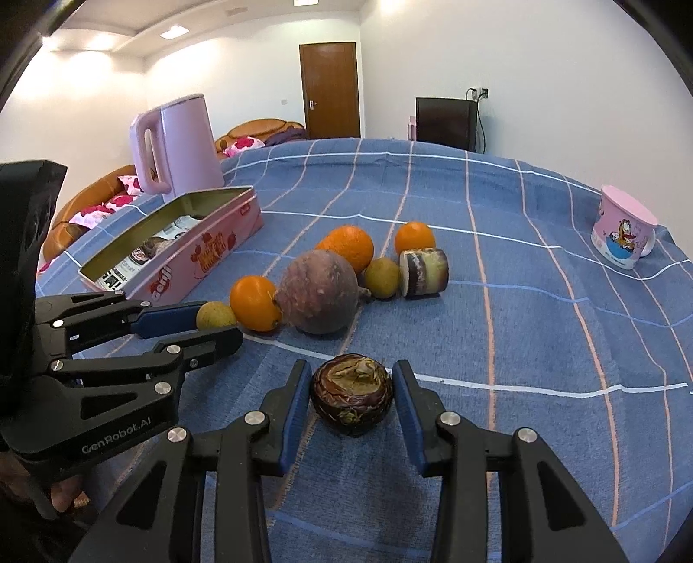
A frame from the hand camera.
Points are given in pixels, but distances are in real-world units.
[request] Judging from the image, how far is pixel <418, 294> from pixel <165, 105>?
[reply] Around 512 mm
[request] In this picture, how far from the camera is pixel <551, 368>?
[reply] Around 127 mm
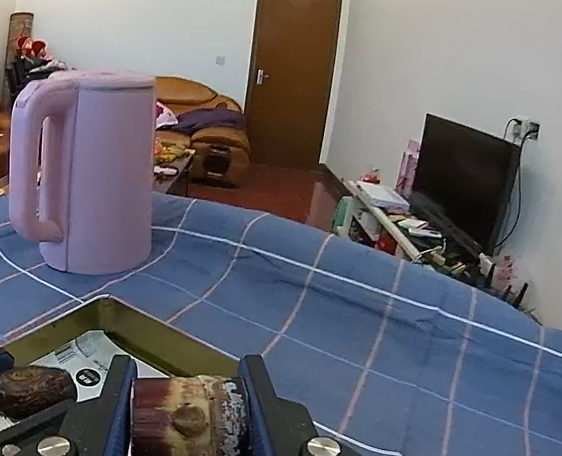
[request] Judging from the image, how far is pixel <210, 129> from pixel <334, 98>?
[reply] Around 1611 mm
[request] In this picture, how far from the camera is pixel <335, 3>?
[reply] Around 4002 mm
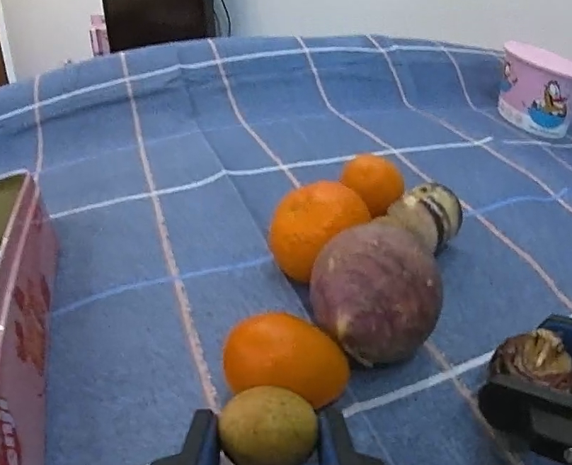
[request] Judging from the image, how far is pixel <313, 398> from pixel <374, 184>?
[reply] Around 133 mm
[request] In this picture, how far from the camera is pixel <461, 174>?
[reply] Around 293 mm
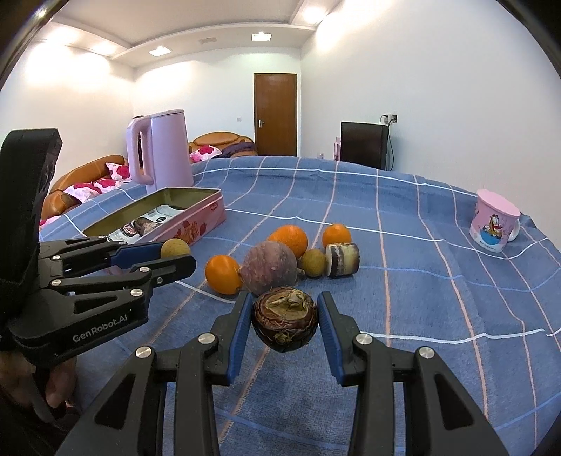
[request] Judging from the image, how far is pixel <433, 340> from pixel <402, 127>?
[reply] Around 1675 mm
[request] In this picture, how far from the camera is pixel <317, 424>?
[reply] Around 93 mm
